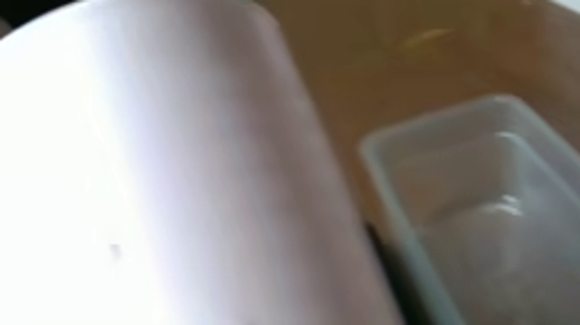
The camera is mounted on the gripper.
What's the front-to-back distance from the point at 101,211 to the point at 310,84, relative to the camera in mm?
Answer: 865 mm
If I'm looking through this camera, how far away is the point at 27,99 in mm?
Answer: 100 mm
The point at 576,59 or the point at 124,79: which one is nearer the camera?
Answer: The point at 124,79
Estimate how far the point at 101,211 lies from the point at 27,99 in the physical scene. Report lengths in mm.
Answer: 20 mm
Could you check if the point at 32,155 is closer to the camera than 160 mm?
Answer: Yes
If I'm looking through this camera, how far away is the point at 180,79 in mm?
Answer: 105 mm
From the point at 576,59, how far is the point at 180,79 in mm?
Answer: 811 mm
